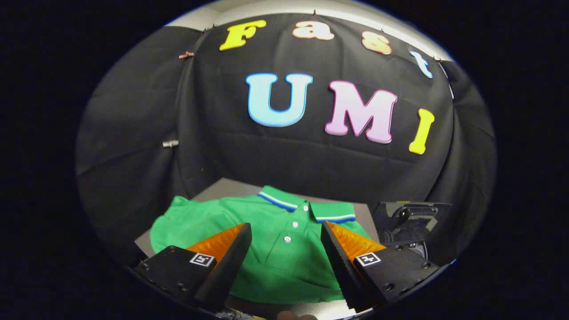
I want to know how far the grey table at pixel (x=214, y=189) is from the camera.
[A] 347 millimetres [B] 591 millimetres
[A]

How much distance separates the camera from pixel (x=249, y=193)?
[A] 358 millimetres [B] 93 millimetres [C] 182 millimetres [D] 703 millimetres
[A]

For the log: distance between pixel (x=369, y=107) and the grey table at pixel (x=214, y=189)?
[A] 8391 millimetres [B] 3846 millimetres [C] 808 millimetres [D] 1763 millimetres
[C]

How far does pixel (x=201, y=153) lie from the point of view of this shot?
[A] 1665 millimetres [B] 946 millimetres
[B]

